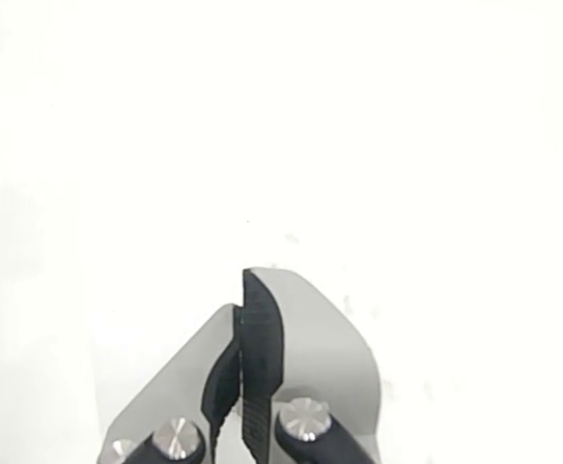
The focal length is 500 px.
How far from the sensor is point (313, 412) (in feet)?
0.253

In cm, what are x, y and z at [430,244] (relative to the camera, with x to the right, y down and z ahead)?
(6.8, 0.6, 23.0)

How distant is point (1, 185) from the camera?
195 millimetres

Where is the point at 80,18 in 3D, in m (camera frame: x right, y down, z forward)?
(-0.096, -0.105, 0.246)

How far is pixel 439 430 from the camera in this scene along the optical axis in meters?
0.190

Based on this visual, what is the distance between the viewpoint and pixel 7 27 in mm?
234

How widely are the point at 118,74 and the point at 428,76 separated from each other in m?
0.159

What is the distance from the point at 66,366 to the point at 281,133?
142 millimetres

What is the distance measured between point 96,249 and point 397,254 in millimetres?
127

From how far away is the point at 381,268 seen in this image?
218 mm

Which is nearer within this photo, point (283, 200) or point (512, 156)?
point (283, 200)

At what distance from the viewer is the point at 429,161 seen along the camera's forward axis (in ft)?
0.834

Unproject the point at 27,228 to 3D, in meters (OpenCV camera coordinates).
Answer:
(-0.099, -0.003, 0.189)

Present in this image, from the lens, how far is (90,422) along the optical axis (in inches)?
6.29

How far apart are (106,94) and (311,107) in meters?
0.097

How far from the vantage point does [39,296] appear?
0.177m

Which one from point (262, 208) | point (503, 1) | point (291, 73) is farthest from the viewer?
point (503, 1)

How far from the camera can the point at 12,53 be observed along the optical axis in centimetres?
22.8

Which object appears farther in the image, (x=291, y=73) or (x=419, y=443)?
(x=291, y=73)

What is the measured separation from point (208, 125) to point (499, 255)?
14.4 cm

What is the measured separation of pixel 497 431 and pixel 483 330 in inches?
1.65

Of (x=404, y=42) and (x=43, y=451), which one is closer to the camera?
(x=43, y=451)

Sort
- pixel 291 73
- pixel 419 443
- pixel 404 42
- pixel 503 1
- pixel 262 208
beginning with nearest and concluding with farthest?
pixel 419 443 → pixel 262 208 → pixel 291 73 → pixel 404 42 → pixel 503 1
